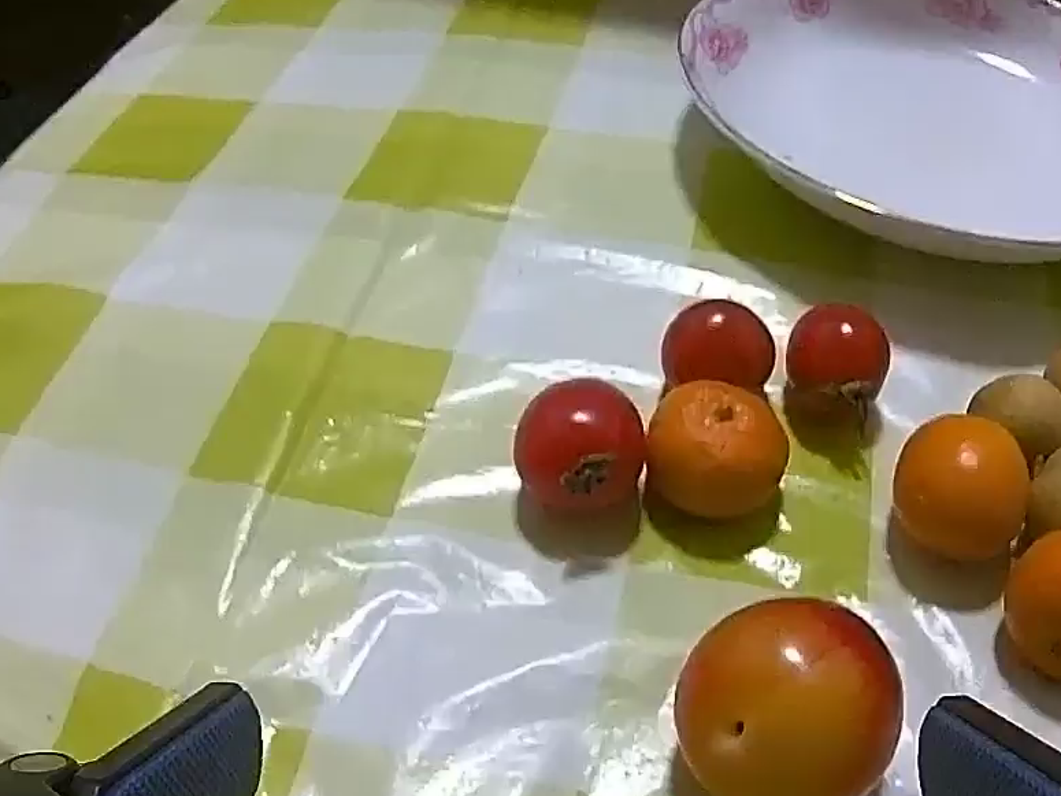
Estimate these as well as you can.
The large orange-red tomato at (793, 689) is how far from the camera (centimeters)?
Around 17.6 cm

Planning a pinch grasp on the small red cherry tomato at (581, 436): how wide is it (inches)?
Around 1.1 in

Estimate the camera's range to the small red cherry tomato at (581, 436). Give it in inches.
Around 8.9 in

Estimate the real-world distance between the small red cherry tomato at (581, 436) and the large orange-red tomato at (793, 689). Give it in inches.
Around 3.1 in

